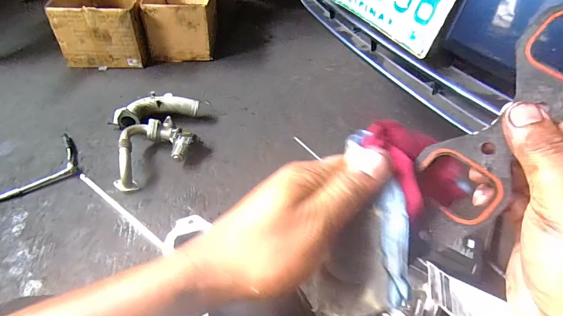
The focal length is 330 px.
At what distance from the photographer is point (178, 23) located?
1.366m

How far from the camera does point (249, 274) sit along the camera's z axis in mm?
202

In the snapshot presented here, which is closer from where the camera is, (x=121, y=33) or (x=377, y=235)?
(x=377, y=235)

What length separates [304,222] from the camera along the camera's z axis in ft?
0.680

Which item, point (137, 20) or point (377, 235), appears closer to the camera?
point (377, 235)

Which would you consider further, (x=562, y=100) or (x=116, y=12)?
(x=116, y=12)

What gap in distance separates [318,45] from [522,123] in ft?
5.974

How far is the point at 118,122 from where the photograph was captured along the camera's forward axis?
1129mm

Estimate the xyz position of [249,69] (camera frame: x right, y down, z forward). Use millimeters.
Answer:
(-147, -402, 1494)

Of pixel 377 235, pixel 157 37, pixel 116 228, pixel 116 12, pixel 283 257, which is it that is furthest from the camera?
pixel 157 37

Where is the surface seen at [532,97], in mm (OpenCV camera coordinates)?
(157, -38, 218)

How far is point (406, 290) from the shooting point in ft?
0.720

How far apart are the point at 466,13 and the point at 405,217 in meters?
0.471

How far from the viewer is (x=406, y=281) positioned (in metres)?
0.218

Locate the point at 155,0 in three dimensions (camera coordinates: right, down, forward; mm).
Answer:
(-613, -760, 1564)

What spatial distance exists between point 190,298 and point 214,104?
116.3 centimetres

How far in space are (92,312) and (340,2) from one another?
2.544ft

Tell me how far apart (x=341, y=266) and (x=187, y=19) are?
1.364 metres

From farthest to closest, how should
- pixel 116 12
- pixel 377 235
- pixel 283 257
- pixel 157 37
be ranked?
pixel 157 37
pixel 116 12
pixel 377 235
pixel 283 257

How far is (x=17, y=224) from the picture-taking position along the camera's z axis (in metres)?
0.885

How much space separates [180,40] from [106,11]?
0.303 metres

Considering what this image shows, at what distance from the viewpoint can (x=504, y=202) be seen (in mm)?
221

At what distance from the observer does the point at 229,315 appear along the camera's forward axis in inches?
12.68
